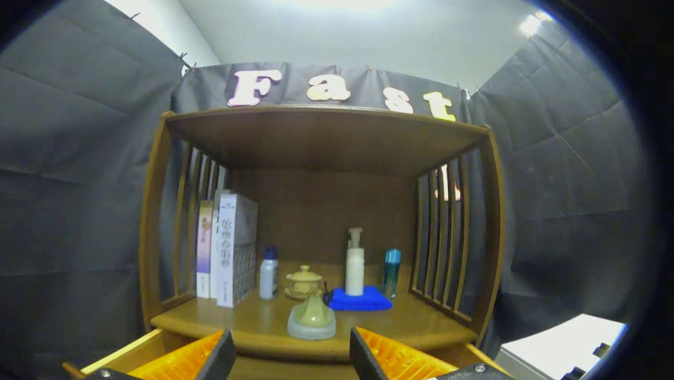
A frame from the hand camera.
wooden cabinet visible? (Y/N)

Y

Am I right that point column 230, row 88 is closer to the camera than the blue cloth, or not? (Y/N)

N

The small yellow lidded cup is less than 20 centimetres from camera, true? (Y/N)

N

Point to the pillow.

no pillow visible

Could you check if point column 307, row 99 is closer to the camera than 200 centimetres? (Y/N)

Y

